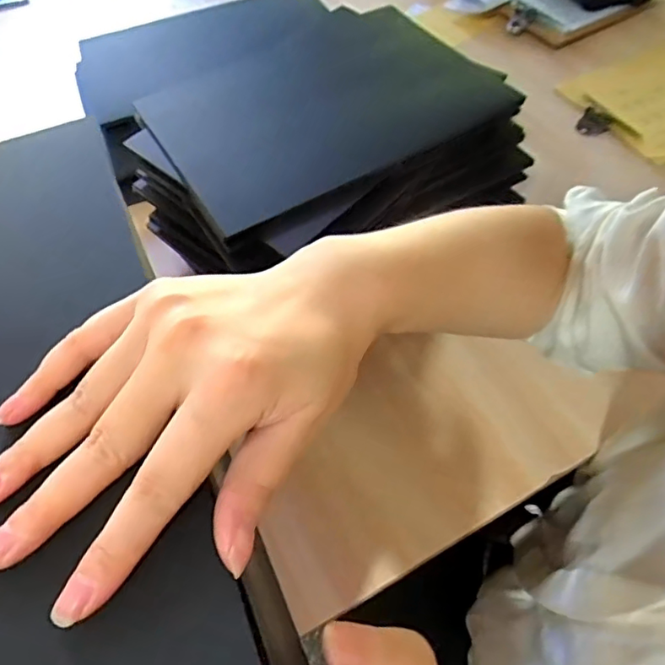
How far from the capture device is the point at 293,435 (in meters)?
0.198

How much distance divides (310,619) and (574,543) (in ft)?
0.665

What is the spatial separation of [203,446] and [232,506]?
2.1 centimetres

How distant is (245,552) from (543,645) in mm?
350

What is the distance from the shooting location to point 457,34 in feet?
2.748

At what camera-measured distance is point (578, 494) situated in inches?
19.60

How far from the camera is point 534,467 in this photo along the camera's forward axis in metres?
0.470

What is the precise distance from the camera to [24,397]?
0.209 m

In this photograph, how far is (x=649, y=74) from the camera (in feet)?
2.446

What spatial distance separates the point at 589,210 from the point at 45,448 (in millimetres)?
335

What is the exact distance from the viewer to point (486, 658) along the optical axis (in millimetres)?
445

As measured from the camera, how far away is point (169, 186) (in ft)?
1.618

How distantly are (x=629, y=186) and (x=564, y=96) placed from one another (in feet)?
0.522

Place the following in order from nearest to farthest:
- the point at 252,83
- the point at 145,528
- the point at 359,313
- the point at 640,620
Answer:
1. the point at 145,528
2. the point at 359,313
3. the point at 640,620
4. the point at 252,83

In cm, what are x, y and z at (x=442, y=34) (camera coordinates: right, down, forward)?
(16.5, -44.7, 84.8)

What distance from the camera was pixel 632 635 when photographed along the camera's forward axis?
29.8cm

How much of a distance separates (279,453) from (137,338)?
6.4cm

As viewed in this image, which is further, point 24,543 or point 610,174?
point 610,174

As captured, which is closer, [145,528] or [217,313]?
[145,528]

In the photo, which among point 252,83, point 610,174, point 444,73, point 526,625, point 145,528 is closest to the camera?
point 145,528

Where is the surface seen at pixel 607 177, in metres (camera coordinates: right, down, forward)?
(0.319, -0.180, 0.657)

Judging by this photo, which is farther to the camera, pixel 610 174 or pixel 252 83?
pixel 610 174

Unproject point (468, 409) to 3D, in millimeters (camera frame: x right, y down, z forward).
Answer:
(118, 67, 490)
